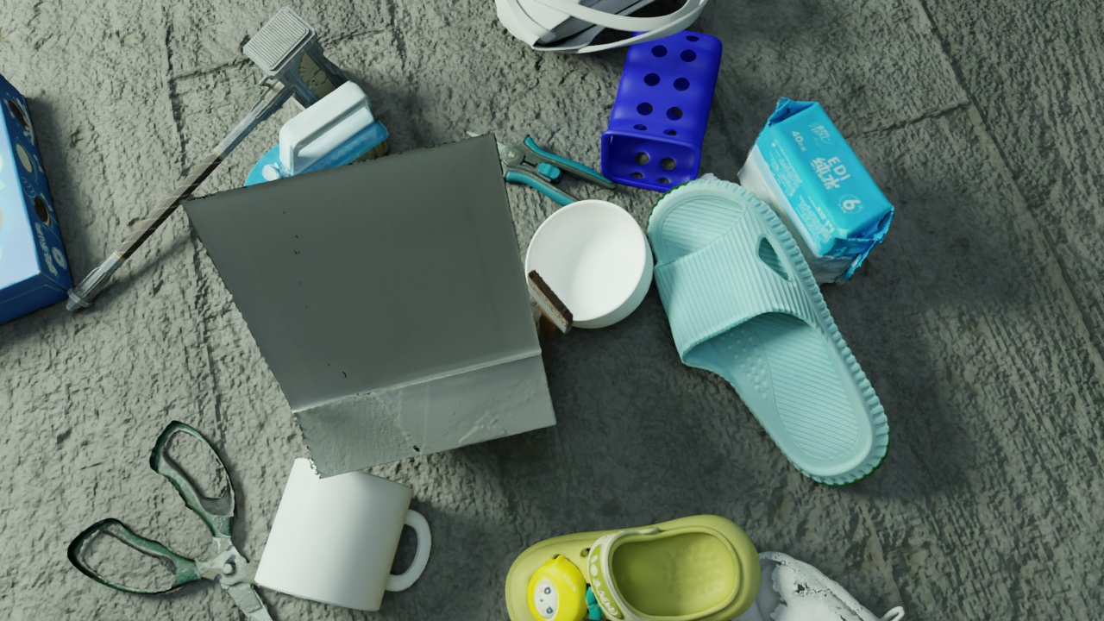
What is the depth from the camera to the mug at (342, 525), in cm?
59.4
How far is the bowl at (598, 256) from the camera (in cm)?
65.8
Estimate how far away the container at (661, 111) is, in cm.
69.4
